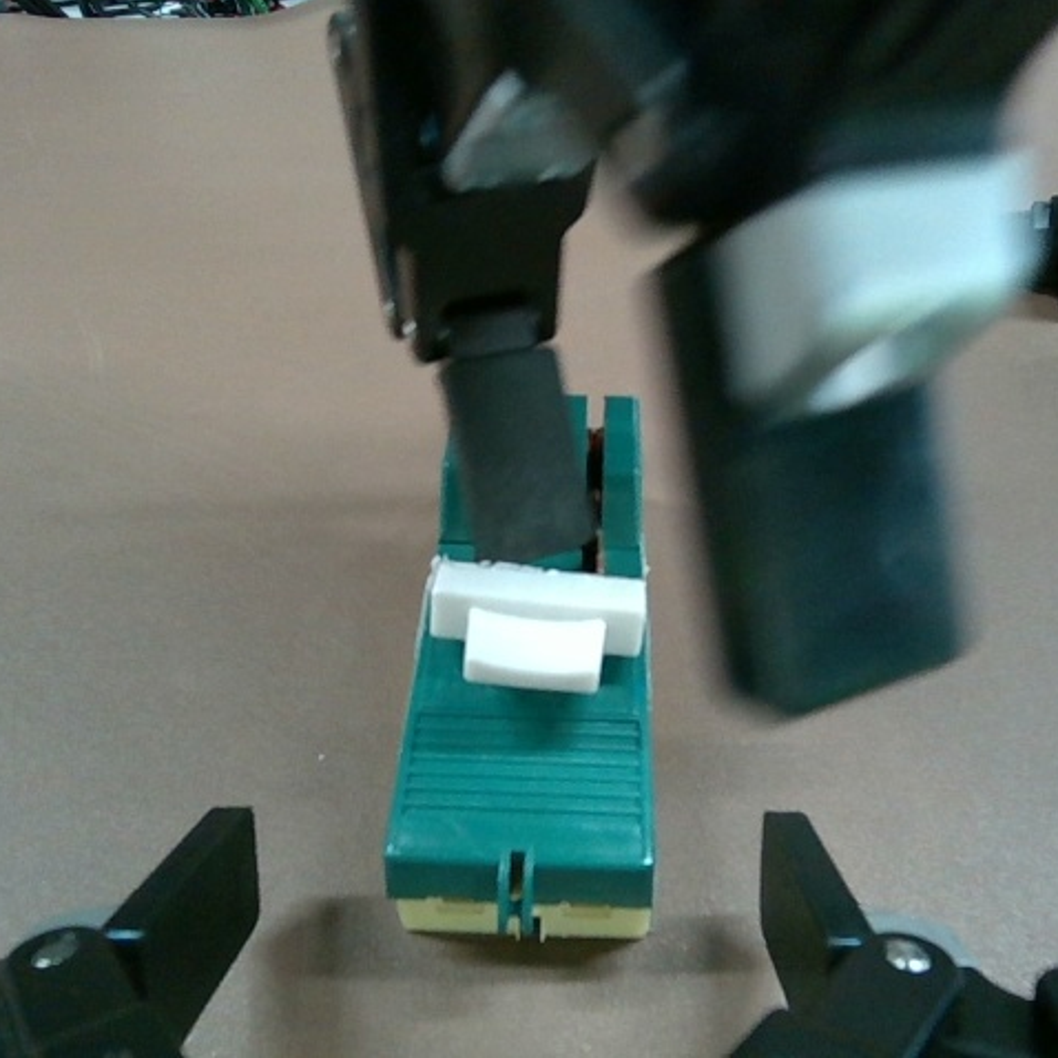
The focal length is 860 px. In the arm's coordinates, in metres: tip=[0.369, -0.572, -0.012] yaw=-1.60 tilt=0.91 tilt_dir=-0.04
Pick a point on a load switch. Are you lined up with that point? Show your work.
Load switch: pixel (523, 749)
Where the gripper would land, going straight down: (508, 860)
Gap right in the image ≈ 0.004 m
Gap up in the image ≈ 0.003 m
Image right, in the arm's axes = (cos(yaw), sin(yaw)) = (cos(-1.60), sin(-1.60)) = (-0.029, -1.000)
Image up, in the arm's axes = (-sin(yaw), cos(yaw)) = (1.000, -0.029)
Move = gap right × image right + gap up × image up = 0.004 × (-0.029, -1.000) + 0.003 × (1.000, -0.029) = (0.003, -0.004) m
Goal = tip + move = (0.369, -0.572) + (0.003, -0.004) = (0.372, -0.576) m
Distance to move = √(0.003² + (-0.004)²) = 0.005 m
Lined up (within 0.02 m)? 0.005 < 0.02, so yes
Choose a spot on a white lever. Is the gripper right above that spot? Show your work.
White lever: pixel (534, 627)
Where the gripper would land, going straight down: (508, 860)
Gap right in the image ≈ 0.006 m
Gap up in the image ≈ 0.017 m
Image right, in the arm's axes = (cos(yaw), sin(yaw)) = (cos(-1.60), sin(-1.60)) = (-0.029, -1.000)
Image up, in the arm's axes = (-sin(yaw), cos(yaw)) = (1.000, -0.029)
Move = gap right × image right + gap up × image up = 0.006 × (-0.029, -1.000) + 0.017 × (1.000, -0.029) = (0.017, -0.006) m
Goal = tip + move = (0.369, -0.572) + (0.017, -0.006) = (0.386, -0.578) m
Distance to move = √(0.017² + (-0.006)²) = 0.018 m
Lined up (within 0.02 m)? 0.018 < 0.02, so yes
